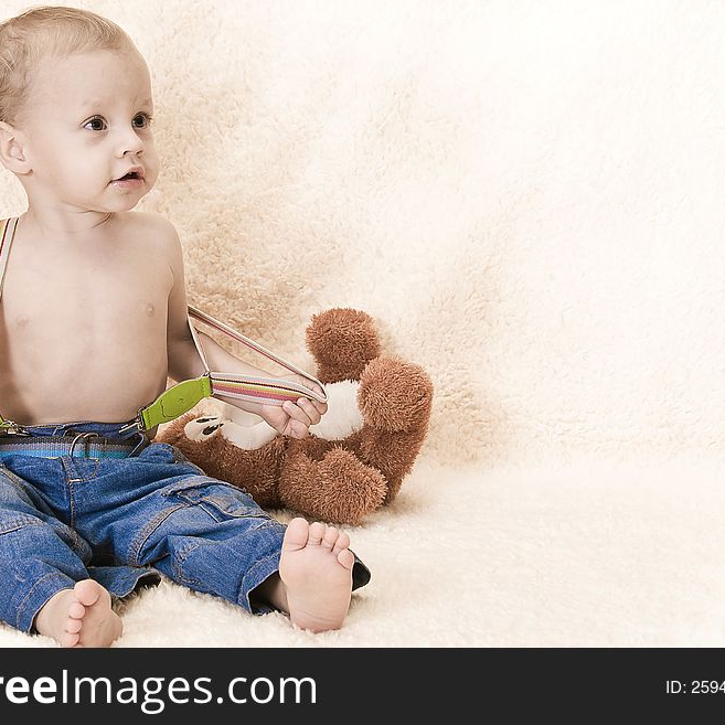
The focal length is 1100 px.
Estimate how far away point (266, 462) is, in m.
1.333
